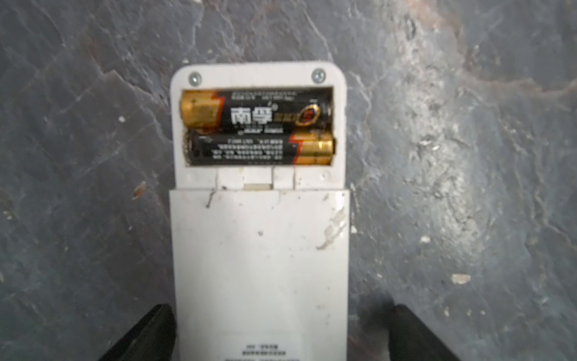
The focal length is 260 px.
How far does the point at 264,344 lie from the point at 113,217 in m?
0.069

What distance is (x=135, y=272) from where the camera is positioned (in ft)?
0.329

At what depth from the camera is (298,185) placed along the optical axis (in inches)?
3.08

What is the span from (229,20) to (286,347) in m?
0.101

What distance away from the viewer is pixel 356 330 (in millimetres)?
103

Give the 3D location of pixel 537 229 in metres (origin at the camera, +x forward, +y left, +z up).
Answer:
(0.096, -0.087, -0.016)

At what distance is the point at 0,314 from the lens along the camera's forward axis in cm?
10.4

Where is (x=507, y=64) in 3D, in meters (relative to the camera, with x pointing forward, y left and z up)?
(0.088, -0.071, 0.035)

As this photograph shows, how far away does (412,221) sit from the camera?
0.096 meters

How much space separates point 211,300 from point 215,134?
0.159 feet

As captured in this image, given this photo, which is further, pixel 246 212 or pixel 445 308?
pixel 445 308

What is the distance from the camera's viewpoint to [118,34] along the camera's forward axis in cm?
8.7

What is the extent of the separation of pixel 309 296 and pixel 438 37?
3.45 inches

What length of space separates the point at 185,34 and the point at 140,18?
0.016 m

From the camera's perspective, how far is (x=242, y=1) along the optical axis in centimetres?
8.5

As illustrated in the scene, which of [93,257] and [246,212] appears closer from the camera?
[246,212]

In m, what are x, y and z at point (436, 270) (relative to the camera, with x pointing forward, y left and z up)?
(0.099, -0.053, -0.030)

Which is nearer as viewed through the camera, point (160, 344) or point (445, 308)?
point (160, 344)

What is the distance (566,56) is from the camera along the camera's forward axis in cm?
8.7

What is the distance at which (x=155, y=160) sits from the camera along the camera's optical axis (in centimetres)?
9.4

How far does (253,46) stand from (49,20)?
0.072 meters
